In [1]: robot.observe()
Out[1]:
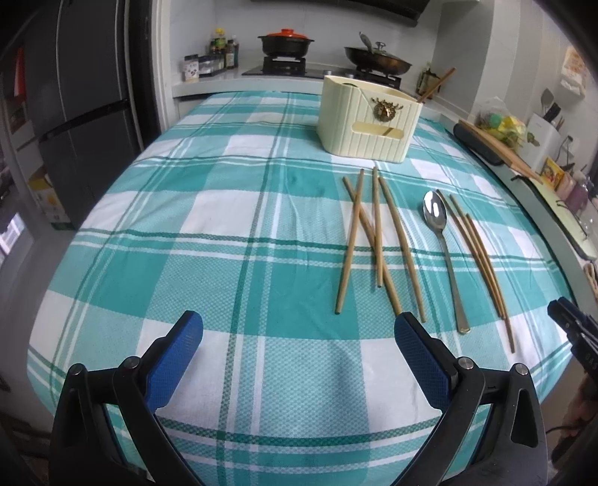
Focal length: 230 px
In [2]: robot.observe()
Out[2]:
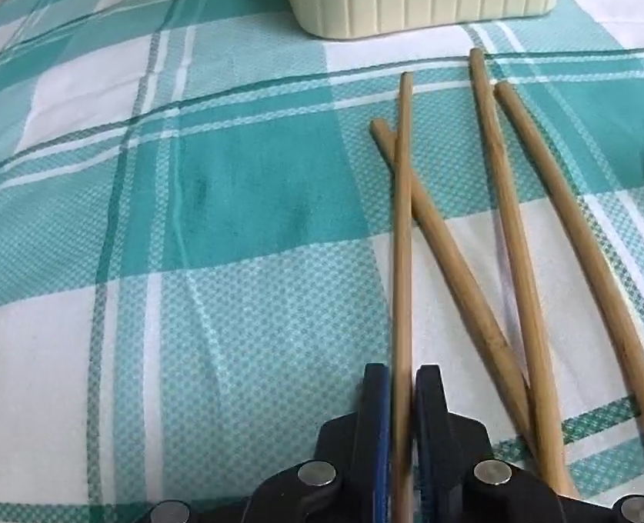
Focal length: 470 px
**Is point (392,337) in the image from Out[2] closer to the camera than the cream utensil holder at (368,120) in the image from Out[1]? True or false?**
true

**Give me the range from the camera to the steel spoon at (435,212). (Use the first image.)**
26.1 centimeters

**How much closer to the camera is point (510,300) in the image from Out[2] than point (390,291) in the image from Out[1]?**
5.8 centimeters

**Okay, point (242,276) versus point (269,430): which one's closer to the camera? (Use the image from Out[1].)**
point (269,430)

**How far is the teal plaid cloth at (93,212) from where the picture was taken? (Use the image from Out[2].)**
17.6 centimeters

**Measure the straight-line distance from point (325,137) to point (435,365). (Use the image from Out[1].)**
37.0 centimeters

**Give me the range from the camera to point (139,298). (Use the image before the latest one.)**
16.4 centimeters

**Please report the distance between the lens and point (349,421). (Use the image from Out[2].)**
10.0 centimeters

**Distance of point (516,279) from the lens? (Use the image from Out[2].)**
13.3 centimeters

